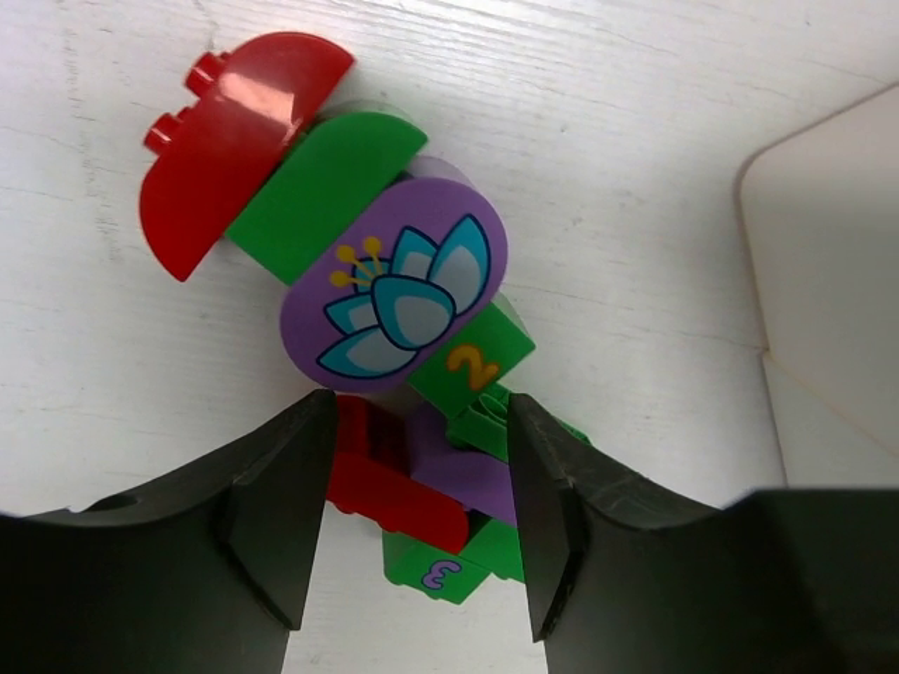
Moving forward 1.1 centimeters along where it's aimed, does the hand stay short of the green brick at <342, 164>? Yes
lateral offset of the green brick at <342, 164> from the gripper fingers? 0.016 meters left
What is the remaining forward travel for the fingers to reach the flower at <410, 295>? About 0.011 meters
